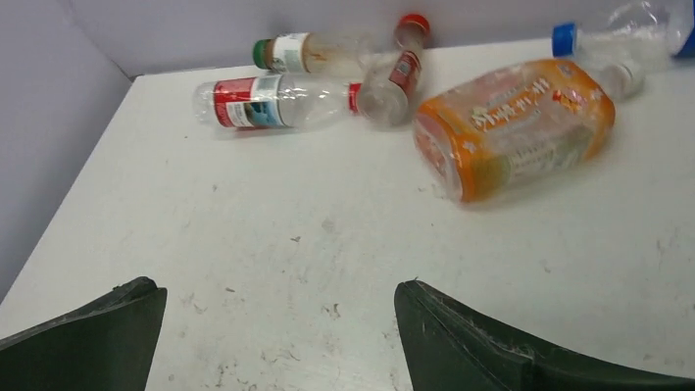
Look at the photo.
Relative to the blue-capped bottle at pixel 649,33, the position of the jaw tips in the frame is lower.
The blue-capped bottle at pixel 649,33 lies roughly 443 millimeters from the fingertips.
